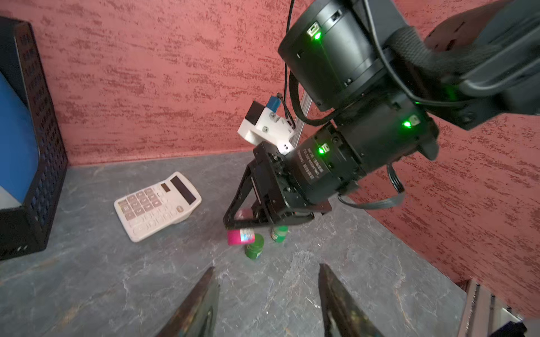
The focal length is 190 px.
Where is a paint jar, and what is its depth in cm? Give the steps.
Position in the image: (240, 237)
Edge pixels: (227, 238), (255, 236)
Span in pixels = sqrt((255 - 227)**2 + (238 - 236)**2) = 28 px
True span ~ 3.1 cm
Depth = focal length * true span / span in pixels = 190 * 3.1 / 28 = 21.0 cm
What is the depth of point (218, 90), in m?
0.604
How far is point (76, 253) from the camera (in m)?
0.313
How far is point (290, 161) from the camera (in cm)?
17.8
